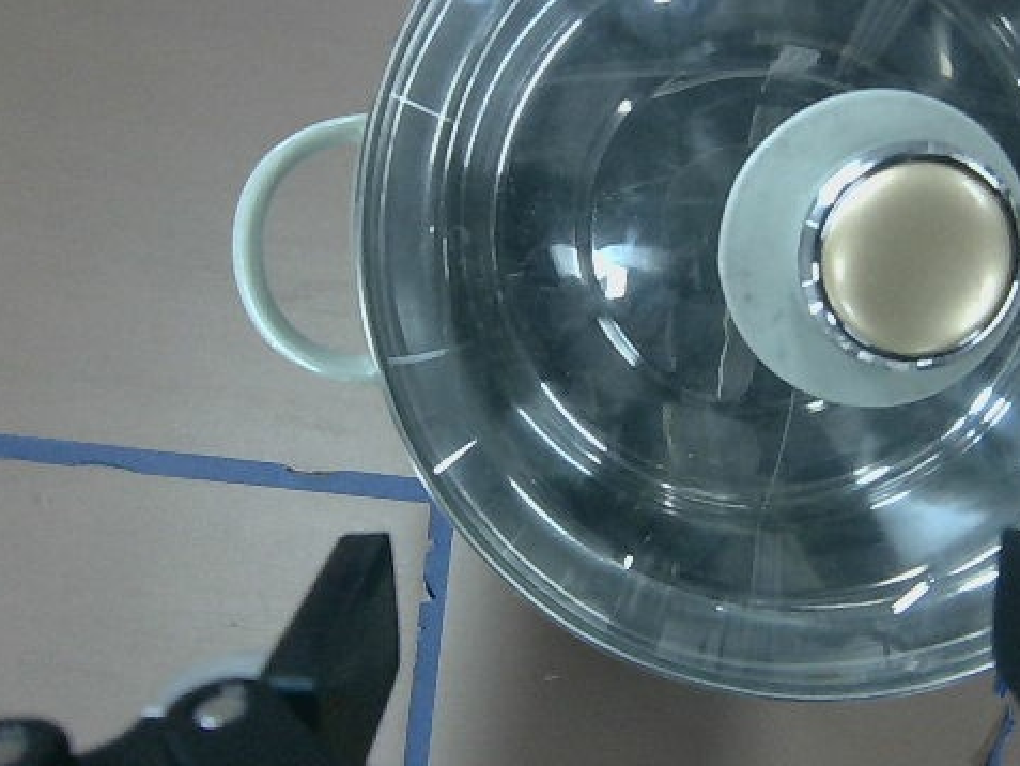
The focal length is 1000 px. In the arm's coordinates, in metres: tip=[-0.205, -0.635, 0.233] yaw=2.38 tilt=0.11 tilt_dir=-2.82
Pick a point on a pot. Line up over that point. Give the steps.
Pot: pixel (824, 172)
Going straight down, the gripper lands at: (637, 367)
Offset right in the image ≈ 0.033 m
Offset up in the image ≈ 0.062 m
Image right, in the arm's axes = (cos(yaw), sin(yaw)) = (cos(2.38), sin(2.38)) = (-0.724, 0.690)
Image up, in the arm's axes = (-sin(yaw), cos(yaw)) = (-0.690, -0.724)
Move = offset right × image right + offset up × image up = 0.033 × (-0.724, 0.690) + 0.062 × (-0.690, -0.724) = (-0.067, -0.022) m
Goal = tip + move = (-0.205, -0.635) + (-0.067, -0.022) = (-0.272, -0.657) m
Length of the move = √((-0.067)² + (-0.022)²) = 0.071 m
Lined up before the move (within 0.02 m)? 0.071 ≥ 0.02, so no
